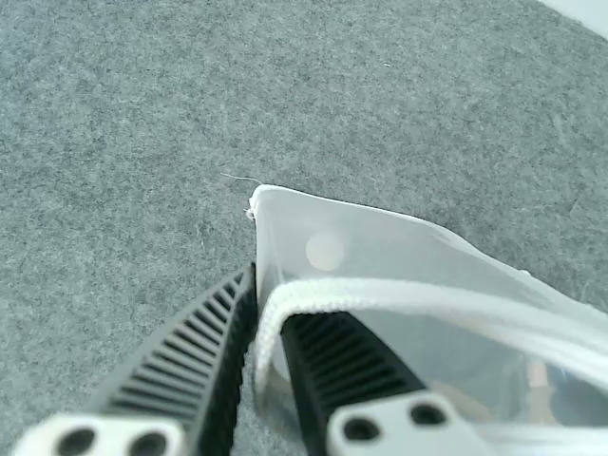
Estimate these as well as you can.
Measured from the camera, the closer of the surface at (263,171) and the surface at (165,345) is the surface at (165,345).
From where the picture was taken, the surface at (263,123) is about 12.2 inches away.
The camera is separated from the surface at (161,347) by 3.9 inches.
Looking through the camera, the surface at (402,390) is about 3.3 inches away.
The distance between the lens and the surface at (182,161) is 11.6 inches.
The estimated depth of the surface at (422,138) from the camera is 12.5 inches.
